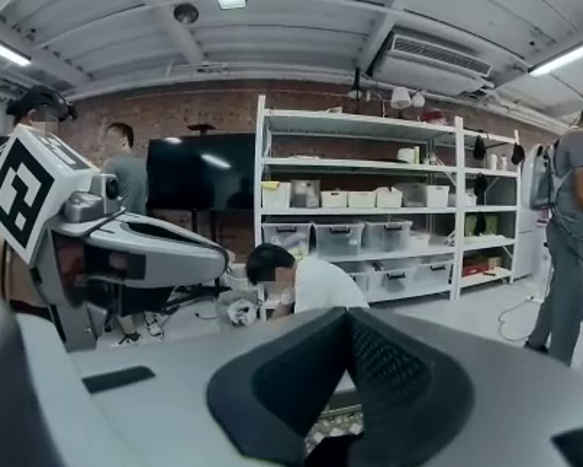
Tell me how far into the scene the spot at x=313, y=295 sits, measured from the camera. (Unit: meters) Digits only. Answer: 1.14
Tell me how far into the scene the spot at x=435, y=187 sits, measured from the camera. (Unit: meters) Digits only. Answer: 1.73
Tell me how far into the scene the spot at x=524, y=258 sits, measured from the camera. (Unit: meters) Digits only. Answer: 1.87
